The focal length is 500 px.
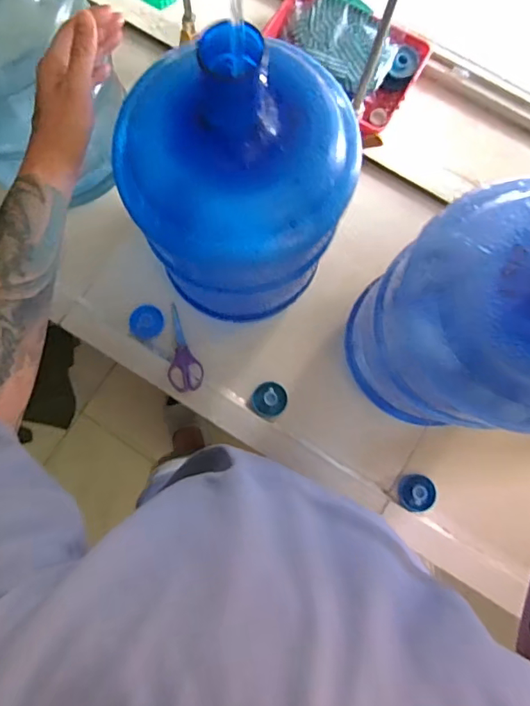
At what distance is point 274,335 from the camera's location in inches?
33.06

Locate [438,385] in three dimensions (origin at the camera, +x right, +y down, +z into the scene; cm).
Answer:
(18.7, 3.5, 55.7)

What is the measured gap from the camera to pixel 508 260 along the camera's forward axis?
0.455 metres

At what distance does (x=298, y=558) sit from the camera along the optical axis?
326 mm

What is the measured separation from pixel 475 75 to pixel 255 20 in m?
0.418

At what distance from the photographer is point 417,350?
54.0 centimetres

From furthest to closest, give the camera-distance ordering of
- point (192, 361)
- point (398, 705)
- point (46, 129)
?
1. point (192, 361)
2. point (46, 129)
3. point (398, 705)

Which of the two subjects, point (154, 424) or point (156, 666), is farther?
point (154, 424)

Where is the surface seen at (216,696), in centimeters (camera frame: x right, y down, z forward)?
(-1.9, 12.9, 19.4)

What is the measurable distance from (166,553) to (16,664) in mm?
99

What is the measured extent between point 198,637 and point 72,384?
1316 mm

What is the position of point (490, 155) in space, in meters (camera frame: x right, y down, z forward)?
(0.395, -0.349, 0.890)

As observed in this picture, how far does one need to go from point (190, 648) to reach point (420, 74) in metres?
0.903

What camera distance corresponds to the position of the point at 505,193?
49.9 centimetres

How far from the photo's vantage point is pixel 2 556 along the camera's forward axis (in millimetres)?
251

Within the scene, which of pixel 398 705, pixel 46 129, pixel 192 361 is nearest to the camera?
pixel 398 705

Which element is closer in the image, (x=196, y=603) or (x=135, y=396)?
(x=196, y=603)

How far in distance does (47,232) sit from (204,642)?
1.111ft

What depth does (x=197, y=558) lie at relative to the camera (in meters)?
0.276

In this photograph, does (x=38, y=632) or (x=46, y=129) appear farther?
(x=46, y=129)

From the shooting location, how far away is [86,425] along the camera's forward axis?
1442 millimetres

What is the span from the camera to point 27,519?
0.920ft

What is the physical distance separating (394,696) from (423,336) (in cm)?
35.1
